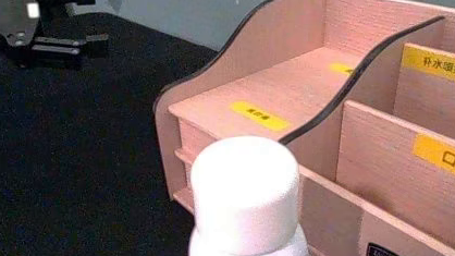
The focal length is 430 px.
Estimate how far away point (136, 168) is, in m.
0.397
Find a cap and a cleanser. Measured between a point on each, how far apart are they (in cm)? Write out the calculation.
Cap: pixel (245, 181), depth ≈ 13.4 cm
Cleanser: pixel (247, 254), depth ≈ 13.9 cm
Difference in the image plane ≈ 2.4 cm
Depth difference = 13.9 - 13.4 = 0.5 cm
Distance = sqrt(difference in the image plane^2 + depth difference^2) = sqrt(2.4^2 + 0.5^2) = 2.5 cm
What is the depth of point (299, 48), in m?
0.379
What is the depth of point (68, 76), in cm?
58.8
